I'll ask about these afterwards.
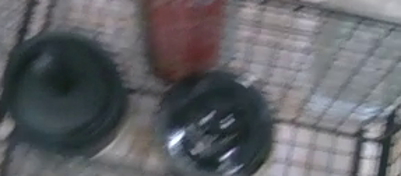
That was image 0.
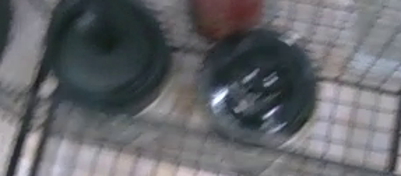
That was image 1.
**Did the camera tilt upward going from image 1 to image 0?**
yes

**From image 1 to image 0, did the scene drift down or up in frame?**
down

